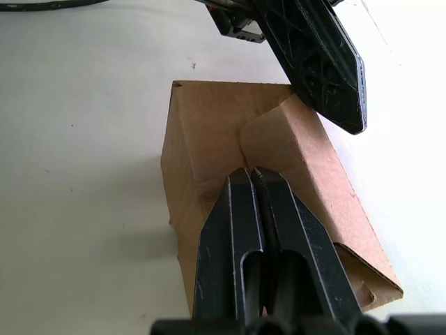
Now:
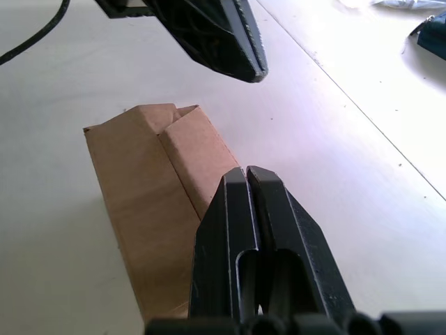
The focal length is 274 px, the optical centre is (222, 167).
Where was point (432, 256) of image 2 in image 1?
out of view
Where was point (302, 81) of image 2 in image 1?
[385, 85]
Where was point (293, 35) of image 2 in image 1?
[381, 29]
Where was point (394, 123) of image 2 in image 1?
out of view
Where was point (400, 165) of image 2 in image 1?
out of view
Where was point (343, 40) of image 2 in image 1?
[434, 49]
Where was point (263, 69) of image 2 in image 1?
moved
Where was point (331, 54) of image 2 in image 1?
[419, 63]
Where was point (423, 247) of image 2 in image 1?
out of view
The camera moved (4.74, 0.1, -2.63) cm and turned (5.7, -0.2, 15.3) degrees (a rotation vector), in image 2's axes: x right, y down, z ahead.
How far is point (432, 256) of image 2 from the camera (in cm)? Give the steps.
Match in image 1: out of view, so can't triangulate
Depth ~ 17.9 cm
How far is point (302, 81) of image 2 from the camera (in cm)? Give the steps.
Match in image 1: (385, 85)
Lens distortion: small
With the camera's turn undone = (385, 85) rotated by (-5.7, 0.2, -15.3) degrees = (358, 75)
Parallax in x = 358 - 302 = 56 px
Pixels from centre = 358 - 222 = 136 px
Depth = (focal length * move right - pixels from centre * move ahead) / parallax = (274 * 4.74 - 136 * (-2.63)) / 56 = (1298.76 - (-357.68)) / 56 = 1656.44 / 56 = 29.6 cm
